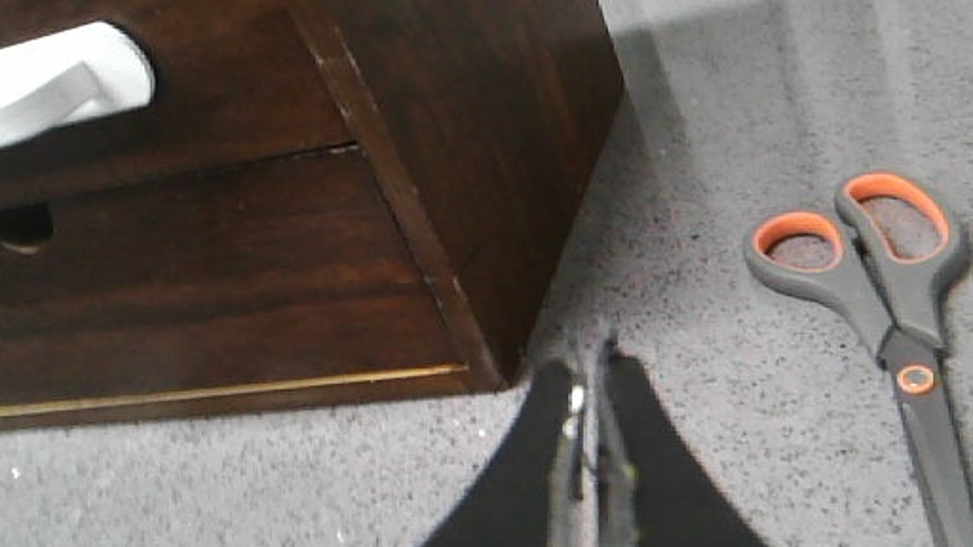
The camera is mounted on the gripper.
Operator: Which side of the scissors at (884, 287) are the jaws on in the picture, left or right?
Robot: Left.
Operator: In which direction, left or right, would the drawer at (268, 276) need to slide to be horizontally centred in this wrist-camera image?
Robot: Right.
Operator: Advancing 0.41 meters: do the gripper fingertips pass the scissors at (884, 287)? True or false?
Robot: True.
